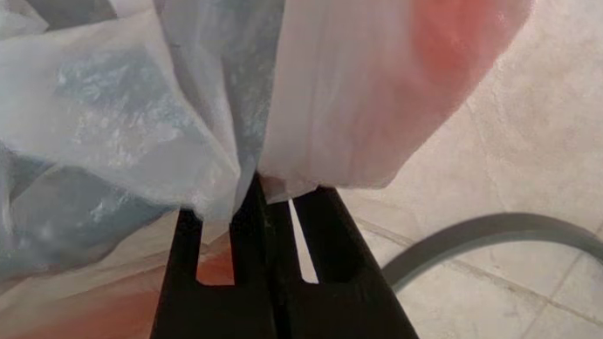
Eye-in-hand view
Of point (560, 315) and point (380, 202), nearest the camera position is point (380, 202).
The photo places point (480, 143) at a depth of 40.8 centimetres.
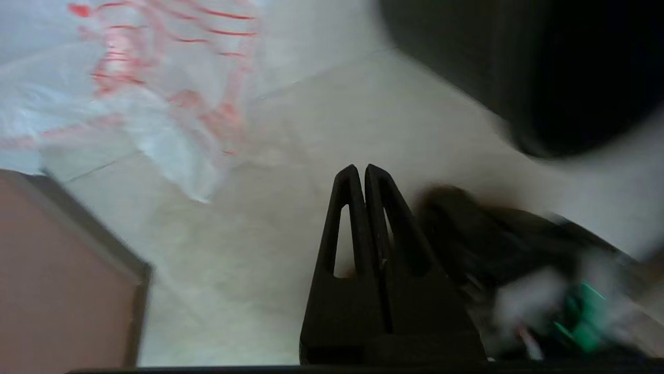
Of point (149, 70) and point (367, 19), nearest the camera position is point (149, 70).
The photo places point (368, 116) at a depth of 50.0 centimetres.
